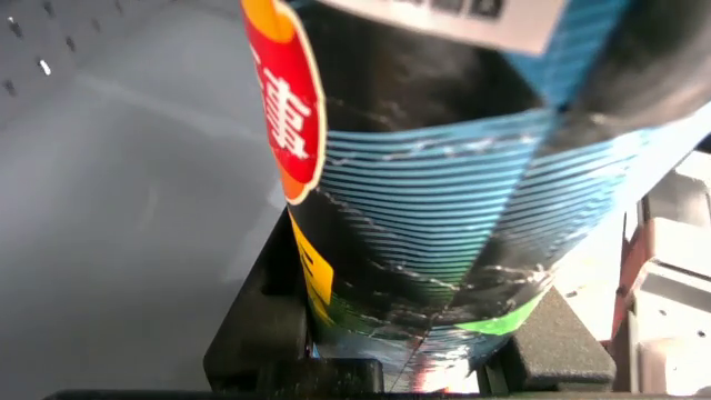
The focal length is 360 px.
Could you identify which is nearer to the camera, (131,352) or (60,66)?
(131,352)

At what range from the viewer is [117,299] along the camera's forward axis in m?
0.156

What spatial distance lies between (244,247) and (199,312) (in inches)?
1.44

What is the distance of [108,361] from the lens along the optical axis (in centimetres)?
14.3

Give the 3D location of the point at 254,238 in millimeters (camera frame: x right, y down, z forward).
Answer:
(-50, 17, 184)

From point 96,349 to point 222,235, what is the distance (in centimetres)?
6.9

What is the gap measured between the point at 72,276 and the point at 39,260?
0.017 m

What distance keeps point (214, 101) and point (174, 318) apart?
132 millimetres

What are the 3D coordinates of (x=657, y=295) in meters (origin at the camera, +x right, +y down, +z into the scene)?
(0.281, 0.083, 0.329)

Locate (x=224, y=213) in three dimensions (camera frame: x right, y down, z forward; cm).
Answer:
(-6.7, 0.4, 18.8)

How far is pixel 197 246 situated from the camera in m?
0.176

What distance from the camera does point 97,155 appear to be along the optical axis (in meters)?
0.190

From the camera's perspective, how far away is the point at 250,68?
9.60 inches

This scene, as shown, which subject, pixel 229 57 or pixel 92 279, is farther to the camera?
pixel 229 57

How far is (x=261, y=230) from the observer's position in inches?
7.39

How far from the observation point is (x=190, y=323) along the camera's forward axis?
0.156m

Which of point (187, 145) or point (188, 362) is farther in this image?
point (187, 145)

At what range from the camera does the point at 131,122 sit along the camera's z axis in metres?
0.204

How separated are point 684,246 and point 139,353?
450 mm

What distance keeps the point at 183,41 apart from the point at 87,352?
0.198 metres

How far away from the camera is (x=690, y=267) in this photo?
1.080ft
